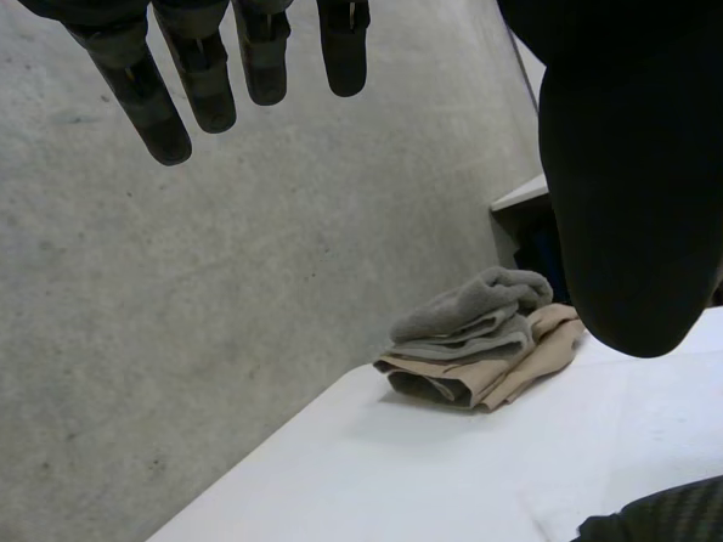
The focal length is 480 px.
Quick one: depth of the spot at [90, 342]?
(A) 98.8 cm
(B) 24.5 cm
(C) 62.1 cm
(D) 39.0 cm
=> C
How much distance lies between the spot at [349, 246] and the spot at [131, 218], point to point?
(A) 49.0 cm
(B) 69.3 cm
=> A
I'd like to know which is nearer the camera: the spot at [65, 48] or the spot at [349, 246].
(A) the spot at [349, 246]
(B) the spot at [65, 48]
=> B
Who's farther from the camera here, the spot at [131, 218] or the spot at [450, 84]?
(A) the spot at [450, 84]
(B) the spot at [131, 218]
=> A
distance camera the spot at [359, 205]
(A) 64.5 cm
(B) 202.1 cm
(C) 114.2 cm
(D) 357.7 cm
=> C
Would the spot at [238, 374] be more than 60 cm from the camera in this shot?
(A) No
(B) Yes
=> B
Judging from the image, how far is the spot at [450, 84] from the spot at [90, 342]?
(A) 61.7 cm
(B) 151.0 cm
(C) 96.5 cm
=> B
